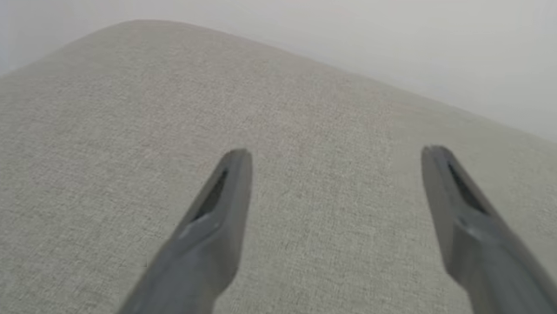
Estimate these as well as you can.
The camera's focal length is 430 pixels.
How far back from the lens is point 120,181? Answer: 290 mm
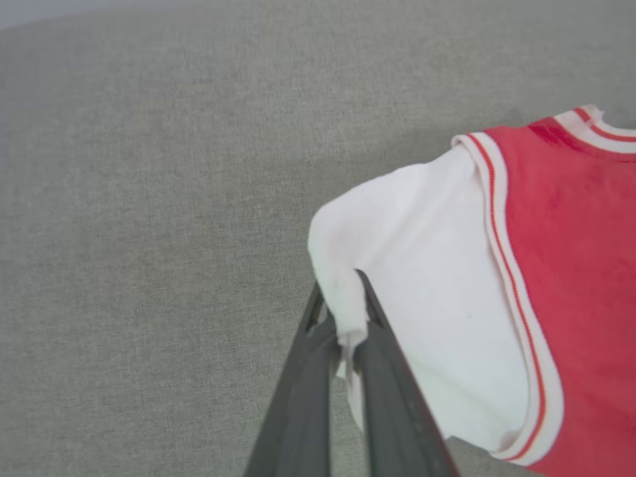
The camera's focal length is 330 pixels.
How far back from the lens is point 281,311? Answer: 191 mm
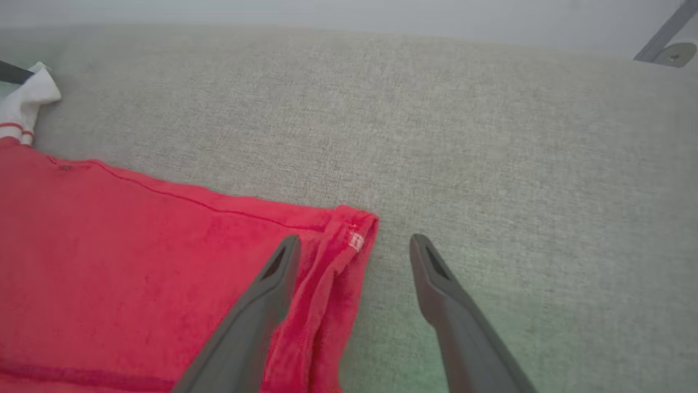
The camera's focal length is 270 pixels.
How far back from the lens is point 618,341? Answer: 113 mm
